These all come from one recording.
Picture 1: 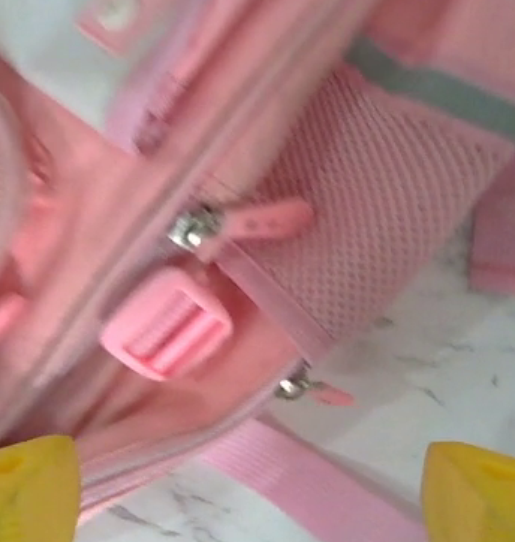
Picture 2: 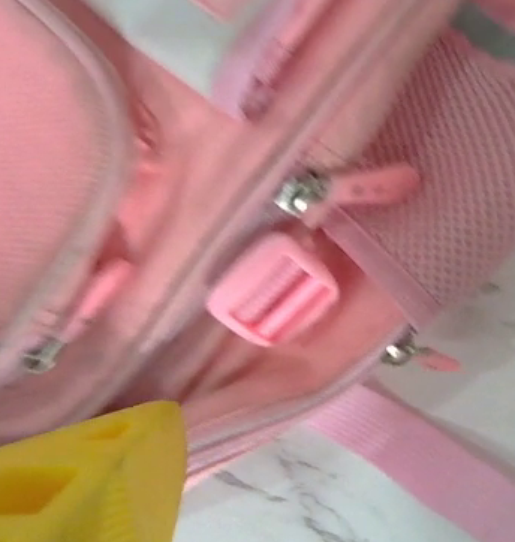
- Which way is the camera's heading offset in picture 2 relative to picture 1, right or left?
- left
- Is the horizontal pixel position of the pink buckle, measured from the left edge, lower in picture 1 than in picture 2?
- yes
